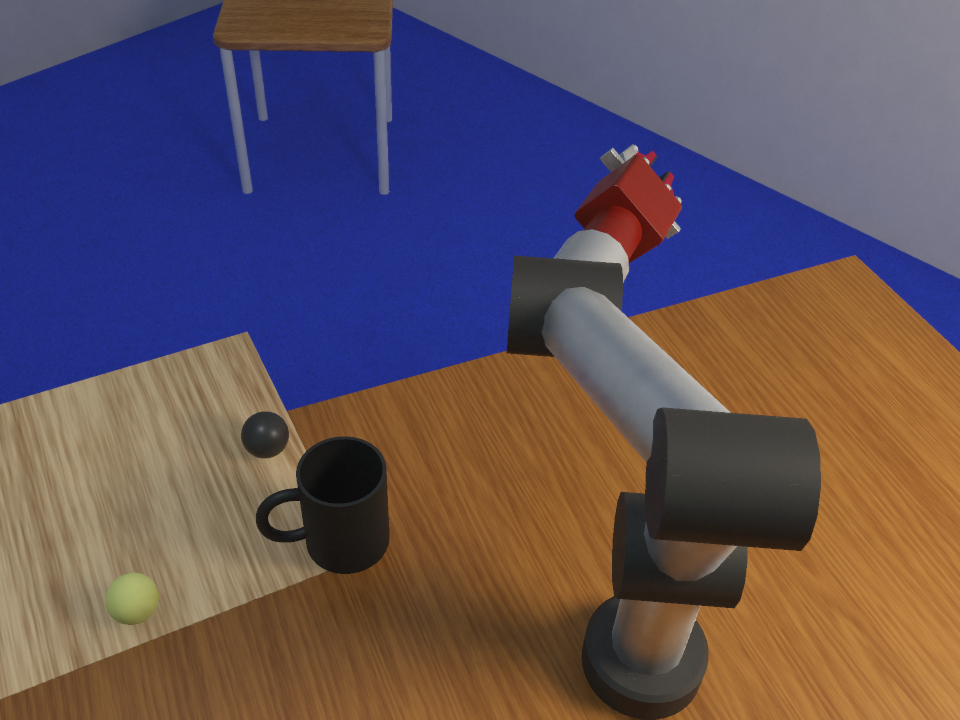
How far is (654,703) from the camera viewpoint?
2.364 ft

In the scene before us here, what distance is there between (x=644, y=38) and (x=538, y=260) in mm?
2402

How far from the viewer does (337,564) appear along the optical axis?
31.99 inches

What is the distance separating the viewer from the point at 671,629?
68.6 centimetres

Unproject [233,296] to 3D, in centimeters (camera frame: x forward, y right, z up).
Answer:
(244.6, -61.0, 15.7)

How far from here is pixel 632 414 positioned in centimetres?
57.4

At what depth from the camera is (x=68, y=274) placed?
8.142 ft

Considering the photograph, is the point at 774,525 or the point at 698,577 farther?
the point at 698,577

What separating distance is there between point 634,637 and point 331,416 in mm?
377

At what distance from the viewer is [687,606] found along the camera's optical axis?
0.667m

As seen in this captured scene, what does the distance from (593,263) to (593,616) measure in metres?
0.274

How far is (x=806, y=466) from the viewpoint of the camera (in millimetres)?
500

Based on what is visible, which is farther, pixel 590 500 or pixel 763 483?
pixel 590 500

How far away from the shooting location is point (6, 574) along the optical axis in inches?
31.88

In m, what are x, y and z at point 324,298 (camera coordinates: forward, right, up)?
(2.453, -0.386, 0.153)

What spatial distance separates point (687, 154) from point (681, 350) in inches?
81.87

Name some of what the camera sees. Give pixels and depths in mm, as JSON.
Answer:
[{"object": "ball", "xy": [132, 598], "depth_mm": 757}]

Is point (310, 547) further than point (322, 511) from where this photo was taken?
Yes
